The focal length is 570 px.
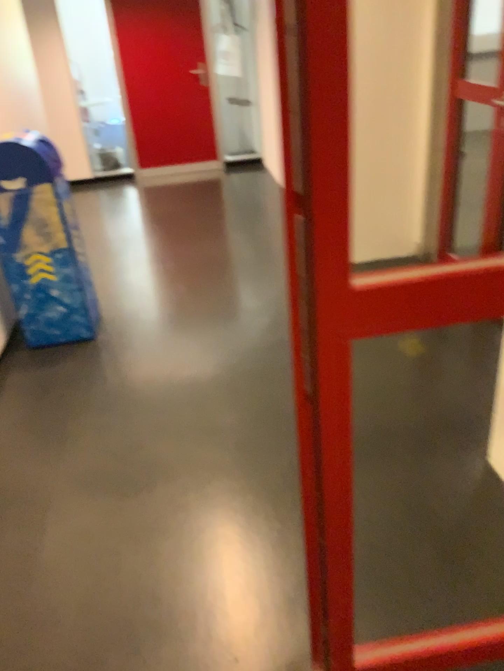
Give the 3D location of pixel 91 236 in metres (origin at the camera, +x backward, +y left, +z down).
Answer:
(-4.60, 1.29, -0.75)

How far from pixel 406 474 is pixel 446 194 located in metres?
1.82

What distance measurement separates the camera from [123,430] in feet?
7.92

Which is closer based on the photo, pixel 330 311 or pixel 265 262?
pixel 330 311

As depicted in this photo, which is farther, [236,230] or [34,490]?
[236,230]

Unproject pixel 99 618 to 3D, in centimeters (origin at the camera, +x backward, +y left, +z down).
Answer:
(-163, 44, 84)

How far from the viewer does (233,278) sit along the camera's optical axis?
3.74 meters

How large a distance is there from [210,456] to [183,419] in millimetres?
283

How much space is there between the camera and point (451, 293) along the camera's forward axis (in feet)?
2.95

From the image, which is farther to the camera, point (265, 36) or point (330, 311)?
point (330, 311)

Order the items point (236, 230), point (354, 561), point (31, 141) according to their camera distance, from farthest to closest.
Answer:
point (236, 230), point (31, 141), point (354, 561)

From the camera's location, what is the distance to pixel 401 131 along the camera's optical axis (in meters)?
3.44

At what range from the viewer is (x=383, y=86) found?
3326mm

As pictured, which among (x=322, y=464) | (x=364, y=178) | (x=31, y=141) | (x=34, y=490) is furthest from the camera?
(x=364, y=178)

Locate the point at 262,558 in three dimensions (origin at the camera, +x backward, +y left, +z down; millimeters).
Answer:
(-1759, -36, 716)

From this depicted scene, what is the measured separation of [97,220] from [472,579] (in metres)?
4.24

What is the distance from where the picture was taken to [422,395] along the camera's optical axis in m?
2.47

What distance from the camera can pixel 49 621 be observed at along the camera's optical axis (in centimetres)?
164

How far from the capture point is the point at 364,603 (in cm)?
161

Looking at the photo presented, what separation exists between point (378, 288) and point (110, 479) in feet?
5.18

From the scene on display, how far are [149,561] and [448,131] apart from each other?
8.61ft

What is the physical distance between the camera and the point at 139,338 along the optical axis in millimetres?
3121

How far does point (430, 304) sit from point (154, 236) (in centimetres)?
392
